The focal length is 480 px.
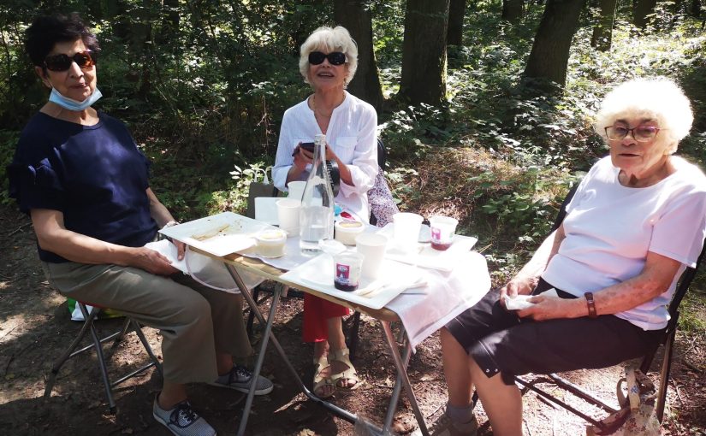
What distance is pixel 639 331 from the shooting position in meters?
1.91

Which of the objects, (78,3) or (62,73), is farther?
(78,3)

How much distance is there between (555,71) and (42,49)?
252 inches

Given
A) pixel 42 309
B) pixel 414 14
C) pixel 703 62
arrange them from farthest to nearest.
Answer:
1. pixel 703 62
2. pixel 414 14
3. pixel 42 309

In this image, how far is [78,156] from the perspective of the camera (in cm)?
222

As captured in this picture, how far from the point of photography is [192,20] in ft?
18.0

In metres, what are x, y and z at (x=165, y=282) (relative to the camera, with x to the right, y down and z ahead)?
(-0.85, 0.29, 2.20)

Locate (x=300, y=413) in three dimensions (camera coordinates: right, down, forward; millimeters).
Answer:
(-271, 1014, 2510)

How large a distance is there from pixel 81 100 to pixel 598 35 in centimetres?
1087

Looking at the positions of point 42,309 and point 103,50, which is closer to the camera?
point 42,309

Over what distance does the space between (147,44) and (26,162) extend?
3964mm

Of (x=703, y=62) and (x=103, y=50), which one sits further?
(x=703, y=62)

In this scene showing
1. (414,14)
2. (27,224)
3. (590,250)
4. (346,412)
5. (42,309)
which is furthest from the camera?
(414,14)

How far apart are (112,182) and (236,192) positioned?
8.71 ft

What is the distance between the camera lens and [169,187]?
17.1 ft

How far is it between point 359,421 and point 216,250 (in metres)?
0.99

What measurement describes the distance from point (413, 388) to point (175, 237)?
1.56 meters

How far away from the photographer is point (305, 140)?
2854mm

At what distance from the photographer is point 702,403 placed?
8.12ft

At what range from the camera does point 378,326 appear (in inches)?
128

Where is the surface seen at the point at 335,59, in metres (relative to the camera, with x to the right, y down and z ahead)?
(-0.10, -0.89, 2.72)

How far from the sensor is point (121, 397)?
8.57 feet

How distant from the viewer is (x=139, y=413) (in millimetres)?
2502
